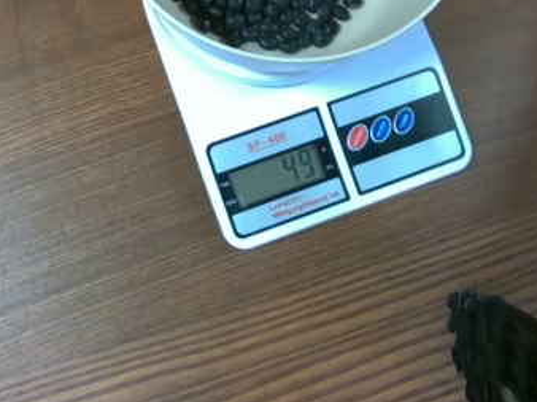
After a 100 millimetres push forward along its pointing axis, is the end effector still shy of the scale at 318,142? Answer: Yes.
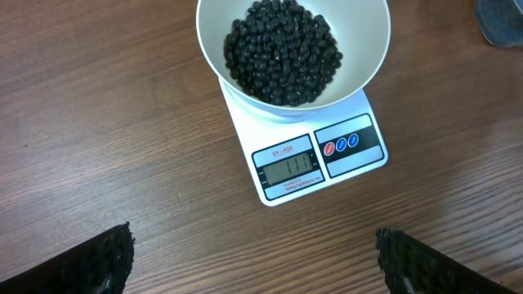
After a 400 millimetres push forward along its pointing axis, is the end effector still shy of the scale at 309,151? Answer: No.
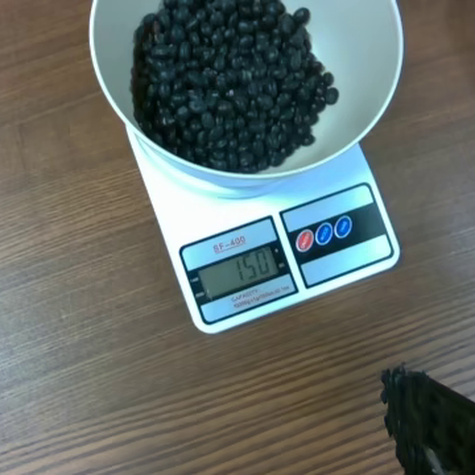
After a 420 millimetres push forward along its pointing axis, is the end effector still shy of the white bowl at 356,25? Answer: No.
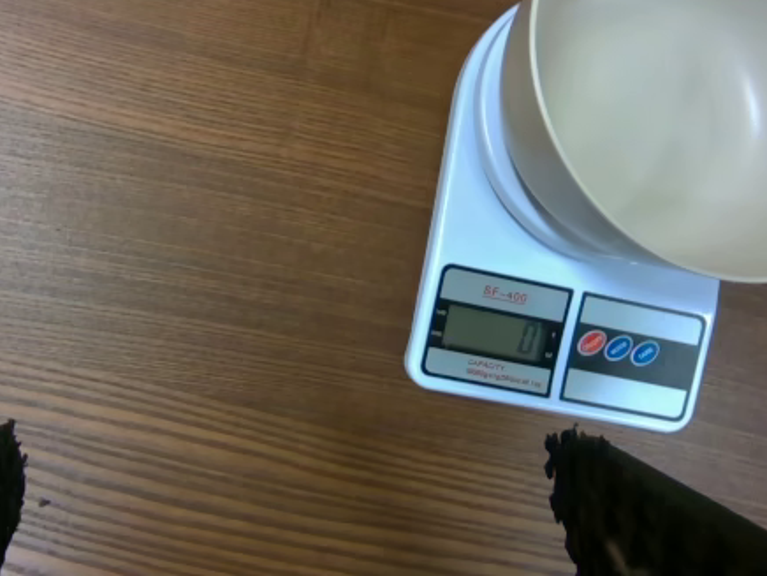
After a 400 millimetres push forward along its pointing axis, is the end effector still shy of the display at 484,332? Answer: No.
